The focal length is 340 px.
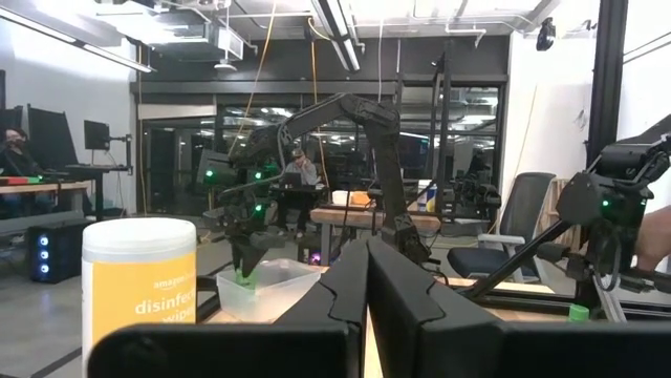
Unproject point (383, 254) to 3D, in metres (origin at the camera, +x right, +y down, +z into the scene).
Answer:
(0.012, 0.017, 0.092)

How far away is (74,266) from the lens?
3082 millimetres

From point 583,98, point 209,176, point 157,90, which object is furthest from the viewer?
point 157,90

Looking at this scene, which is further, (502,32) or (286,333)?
(502,32)

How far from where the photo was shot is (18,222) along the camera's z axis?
9.355ft

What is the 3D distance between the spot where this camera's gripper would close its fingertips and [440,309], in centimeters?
4.8

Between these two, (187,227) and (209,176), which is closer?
(187,227)

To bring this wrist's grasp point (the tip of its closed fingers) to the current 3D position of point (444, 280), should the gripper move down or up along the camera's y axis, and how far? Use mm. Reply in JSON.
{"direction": "down", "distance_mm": 185}

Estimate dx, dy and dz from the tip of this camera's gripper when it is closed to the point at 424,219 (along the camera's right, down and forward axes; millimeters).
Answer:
(467, 133, 1772)

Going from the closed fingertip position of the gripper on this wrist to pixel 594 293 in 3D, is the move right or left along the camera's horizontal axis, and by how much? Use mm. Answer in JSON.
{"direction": "right", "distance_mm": 496}

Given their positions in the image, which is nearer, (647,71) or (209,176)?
(209,176)

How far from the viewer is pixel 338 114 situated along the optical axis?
67.4 cm

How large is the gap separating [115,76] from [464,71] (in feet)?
16.364

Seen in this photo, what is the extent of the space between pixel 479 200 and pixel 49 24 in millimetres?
4805

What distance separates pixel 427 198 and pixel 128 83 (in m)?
5.077

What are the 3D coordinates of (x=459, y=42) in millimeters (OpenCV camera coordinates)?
(1655, -2034, 4586)

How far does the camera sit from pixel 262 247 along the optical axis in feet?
1.935

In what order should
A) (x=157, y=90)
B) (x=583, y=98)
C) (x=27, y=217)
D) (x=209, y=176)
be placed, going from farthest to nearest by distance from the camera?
1. (x=157, y=90)
2. (x=583, y=98)
3. (x=27, y=217)
4. (x=209, y=176)

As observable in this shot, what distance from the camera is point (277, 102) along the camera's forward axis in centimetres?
495.6

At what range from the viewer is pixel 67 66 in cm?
425.9

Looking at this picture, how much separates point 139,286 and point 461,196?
230.6 cm

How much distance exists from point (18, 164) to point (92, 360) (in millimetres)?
4240

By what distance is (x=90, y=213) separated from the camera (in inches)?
139.24

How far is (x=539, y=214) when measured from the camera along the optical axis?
6.479 ft

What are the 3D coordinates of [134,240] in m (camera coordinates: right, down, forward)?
(-0.195, 0.047, 0.324)

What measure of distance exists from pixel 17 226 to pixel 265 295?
341.4cm

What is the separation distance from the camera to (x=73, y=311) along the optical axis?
97.25 inches
